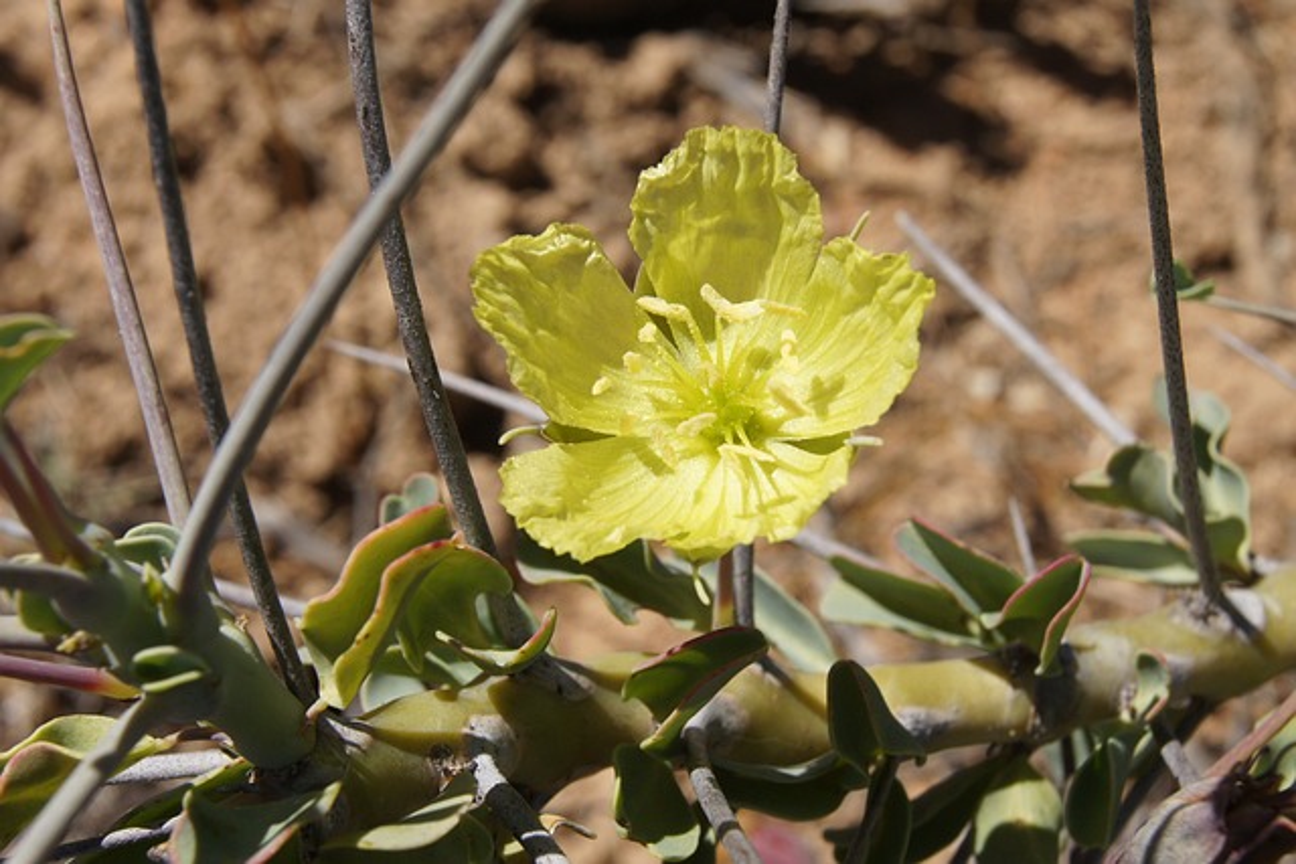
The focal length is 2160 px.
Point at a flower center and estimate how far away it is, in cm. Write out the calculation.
Pixel: (709, 379)
Opposite edges: (596, 395), (794, 365)
Apparent size = √((794 - 596)² + (395 - 365)²) = 200 px
Actual size ≈ 1.7 cm
Distance from the camera = focal length × actual size / apparent size = 2160 × 1.7 / 200 = 18.4 cm
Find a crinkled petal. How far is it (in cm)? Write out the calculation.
Pixel: (667, 494)
Opposite edges: (501, 498), (845, 478)
Apparent size = √((845 - 501)² + (498 - 478)²) = 345 px
Actual size ≈ 2.7 cm
Distance from the camera = focal length × actual size / apparent size = 2160 × 2.7 / 345 = 16.9 cm
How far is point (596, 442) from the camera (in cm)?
17.4
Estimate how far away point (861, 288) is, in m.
0.172
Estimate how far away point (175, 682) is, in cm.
13.7
